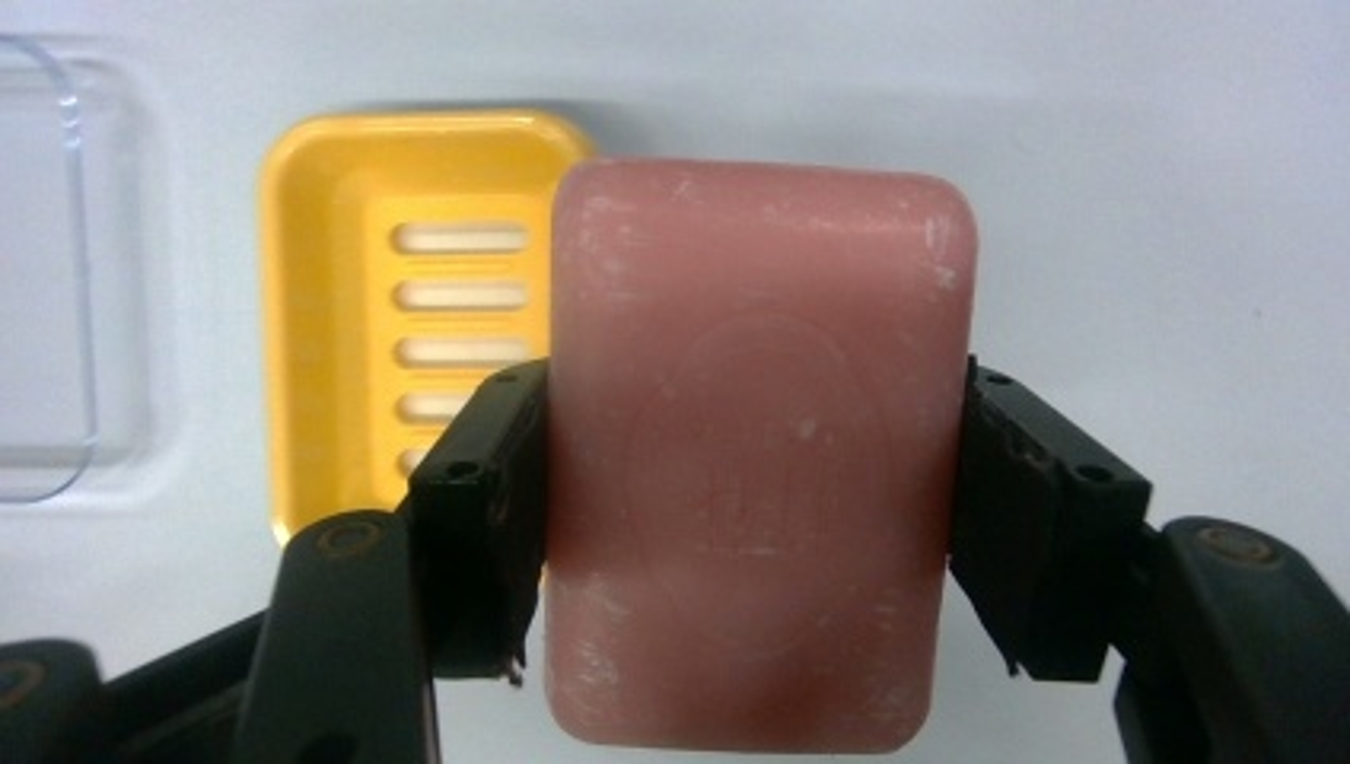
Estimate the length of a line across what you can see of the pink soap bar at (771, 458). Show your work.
Physical size ≈ 5.0 cm
Endpoints: (553, 448), (954, 467)
Size in pixels = √((954 − 553)² + (467 − 448)²) = 401 px
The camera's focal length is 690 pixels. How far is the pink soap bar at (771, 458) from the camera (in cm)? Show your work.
Depth = focal length × physical size ÷ size in pixels = 690 × 5.0 ÷ 401 = 8.6 cm
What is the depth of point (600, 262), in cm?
8.0
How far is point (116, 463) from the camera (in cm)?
22.8
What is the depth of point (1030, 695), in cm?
22.7
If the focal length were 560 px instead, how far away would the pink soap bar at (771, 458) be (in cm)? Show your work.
Depth = focal length × physical size ÷ size in pixels = 560 × 5.0 ÷ 401 = 7.0 cm
